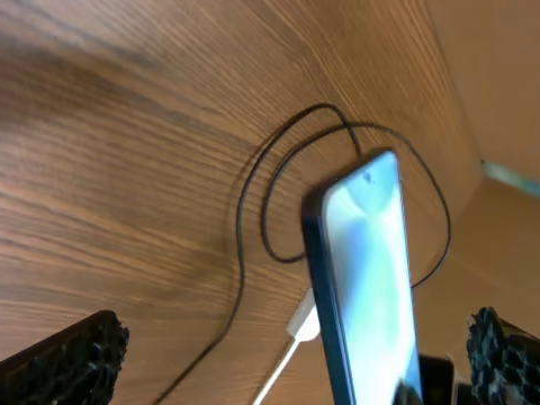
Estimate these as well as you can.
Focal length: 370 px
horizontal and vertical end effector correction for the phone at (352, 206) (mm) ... right: 17 / up: 20
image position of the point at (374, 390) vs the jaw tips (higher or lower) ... lower
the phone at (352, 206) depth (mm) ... 117
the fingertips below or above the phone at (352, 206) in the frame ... below
